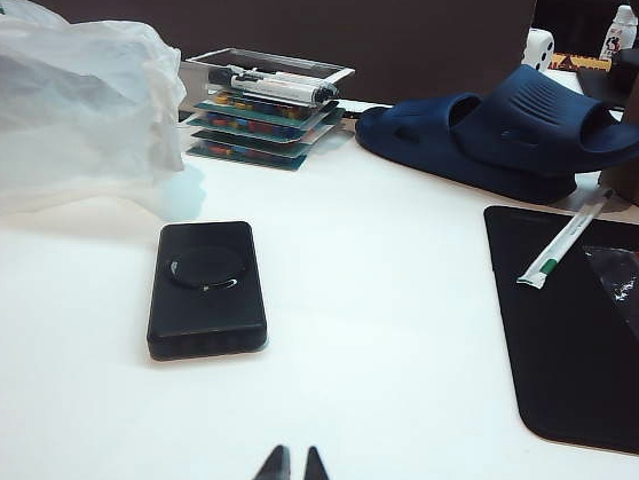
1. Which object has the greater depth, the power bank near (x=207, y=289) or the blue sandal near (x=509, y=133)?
The blue sandal
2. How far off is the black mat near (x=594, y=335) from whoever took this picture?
About 34.7 cm
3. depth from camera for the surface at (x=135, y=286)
About 37.5 cm
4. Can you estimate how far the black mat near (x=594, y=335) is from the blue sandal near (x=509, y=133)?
About 24.3 cm
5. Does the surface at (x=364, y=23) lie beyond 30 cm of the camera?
Yes
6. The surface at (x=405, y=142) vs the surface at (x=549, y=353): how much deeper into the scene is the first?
About 26.6 cm
